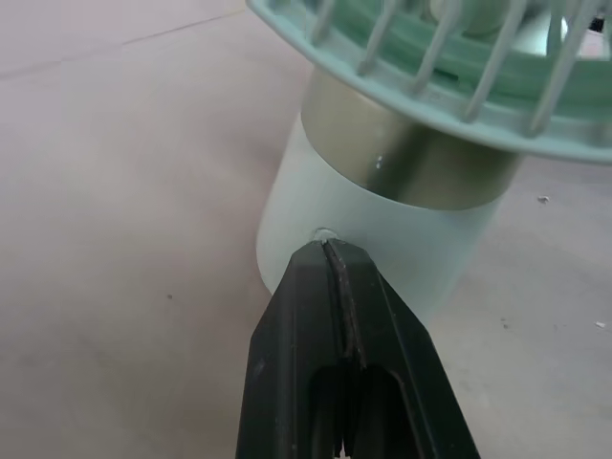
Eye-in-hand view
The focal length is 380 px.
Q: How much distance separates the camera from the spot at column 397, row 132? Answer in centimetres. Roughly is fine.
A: About 9 cm
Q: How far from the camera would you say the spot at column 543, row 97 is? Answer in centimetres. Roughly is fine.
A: About 7 cm
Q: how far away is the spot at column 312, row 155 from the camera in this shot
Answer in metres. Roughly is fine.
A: About 0.11 m
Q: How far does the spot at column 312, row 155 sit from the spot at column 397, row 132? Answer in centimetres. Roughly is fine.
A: About 3 cm
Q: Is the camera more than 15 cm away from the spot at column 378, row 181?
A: No
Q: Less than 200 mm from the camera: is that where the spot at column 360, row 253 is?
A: Yes
